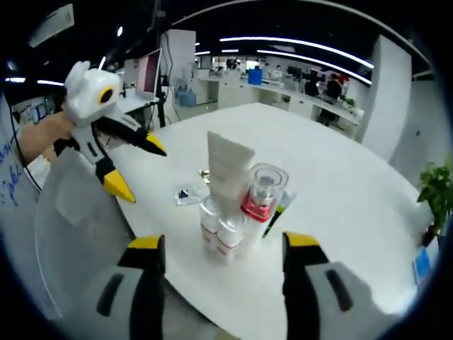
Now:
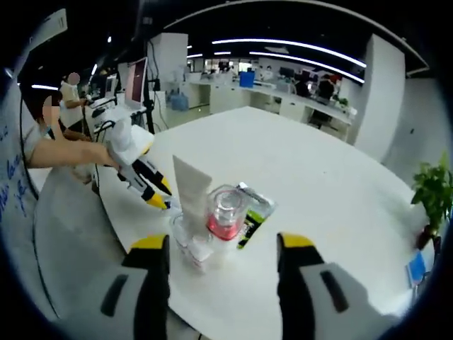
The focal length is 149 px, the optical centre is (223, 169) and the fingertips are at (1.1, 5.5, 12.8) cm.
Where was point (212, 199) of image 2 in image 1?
[252, 175]
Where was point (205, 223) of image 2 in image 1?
[240, 203]
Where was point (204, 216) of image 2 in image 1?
[238, 196]
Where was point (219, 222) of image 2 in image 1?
[257, 201]
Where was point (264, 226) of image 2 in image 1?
[282, 217]
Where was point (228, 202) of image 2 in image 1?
[266, 180]
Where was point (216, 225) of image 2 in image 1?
[253, 204]
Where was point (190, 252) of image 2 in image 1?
[218, 238]
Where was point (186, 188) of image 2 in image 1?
[220, 165]
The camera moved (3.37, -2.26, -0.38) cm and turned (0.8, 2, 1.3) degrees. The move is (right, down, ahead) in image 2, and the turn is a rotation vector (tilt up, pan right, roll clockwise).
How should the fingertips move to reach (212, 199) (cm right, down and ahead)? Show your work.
In image 1: (252, 175)
Lens distortion: small
Without the rotation = (252, 175) rotated by (-0.8, -2, -1.3) degrees = (247, 176)
Shift in x = 247 - 212 = 35 px
Pixels from centre = 247 - 223 = 24 px
Depth = (focal length * move right - pixels from centre * move ahead) / shift = (149 * 3.37 - 24 * (-0.38)) / 35 = (502.13 - (-9.12)) / 35 = 511.25 / 35 = 14.6 cm
Right of the camera = (x - centre x) * depth / focal length = (212 - 223) * 14.6 / 149 = -1.1 cm
Down from the camera = (y - centre y) * depth / focal length = (199 - 169) * 14.6 / 149 = 2.9 cm
From the fingertips = (right, down, depth) - fingertips = (-1.1, 2.9, 14.6) - (1.1, 5.5, 12.8) = (-2.2, -2.6, 1.8) cm
Between the fingers? no
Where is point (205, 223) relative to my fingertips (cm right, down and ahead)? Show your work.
In image 1: (240, 203)
Lens distortion: small
Without the rotation = (240, 203) rotated by (-0.8, -2, -1.3) degrees = (236, 205)
Shift in x = 236 - 205 = 31 px
Pixels from centre = 236 - 223 = 13 px
Depth = (focal length * move right - pixels from centre * move ahead) / shift = (149 * 3.37 - 13 * (-0.38)) / 31 = (502.13 - (-4.94)) / 31 = 507.07 / 31 = 16.4 cm
Right of the camera ≈ -2.1 cm
Down from the camera ≈ 6.3 cm
From the fingertips = (right, down, depth) - fingertips = (-2.1, 6.3, 16.4) - (1.1, 5.5, 12.8) = (-3.2, 0.8, 3.6) cm
Between the fingers? no
